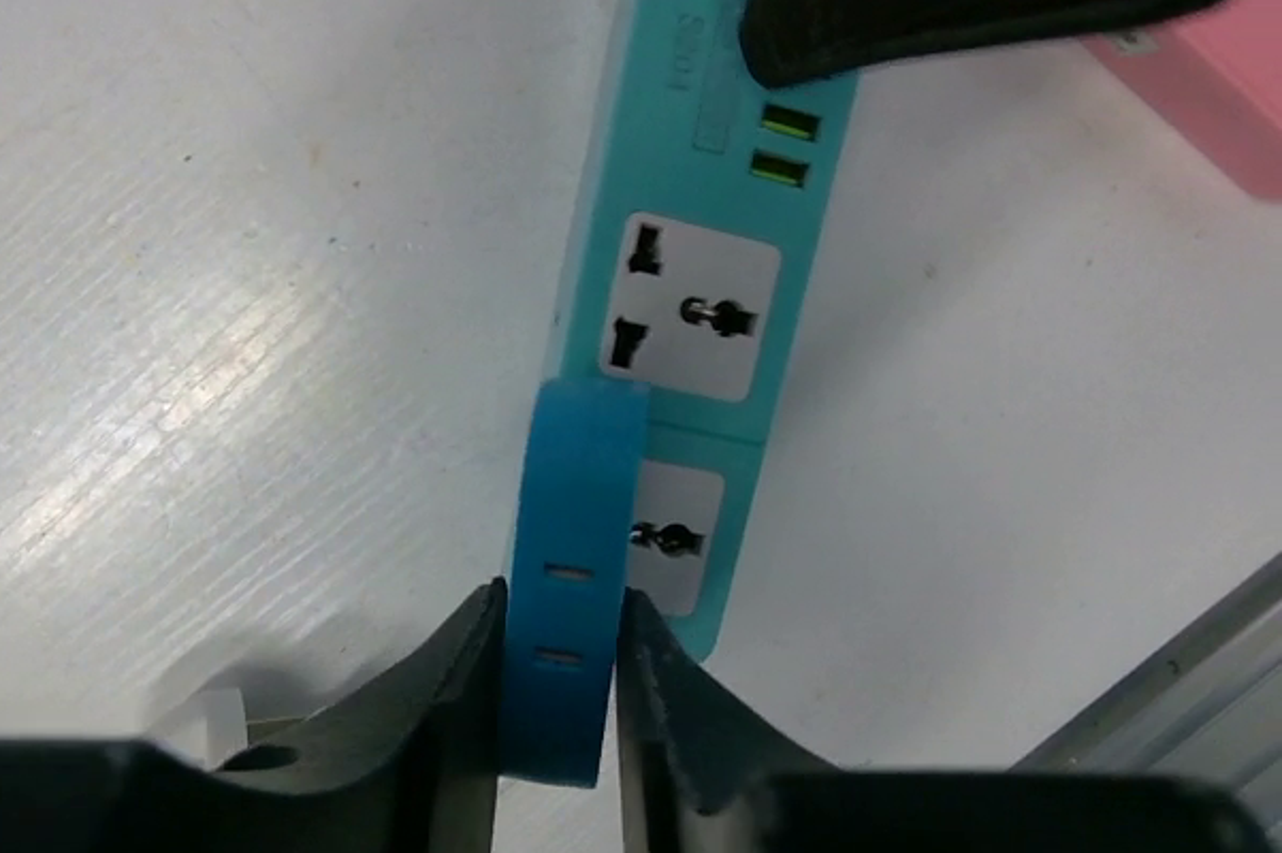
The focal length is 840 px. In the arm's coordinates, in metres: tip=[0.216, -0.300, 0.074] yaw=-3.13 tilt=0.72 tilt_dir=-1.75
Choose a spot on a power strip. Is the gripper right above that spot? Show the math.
Power strip: at (711, 169)
Where the gripper would land: (563, 605)
Error right in the picture: about 0.033 m
Error up in the picture: about 0.082 m
Picture right, in the arm's axes = (cos(yaw), sin(yaw)) = (cos(-3.13), sin(-3.13)) = (-1.000, -0.012)
Picture up, in the arm's axes = (-sin(yaw), cos(yaw)) = (0.012, -1.000)
Move = error right * picture right + error up * picture up = 0.033 * (-1.000, -0.012) + 0.082 * (0.012, -1.000) = (-0.032, -0.082) m
Goal = tip + move = (0.216, -0.300) + (-0.032, -0.082) = (0.184, -0.382) m
Length of the move = sqrt((-0.032)^2 + (-0.082)^2) = 0.088 m
Lined up (within 0.02 m)? 0.088 >= 0.02, so no
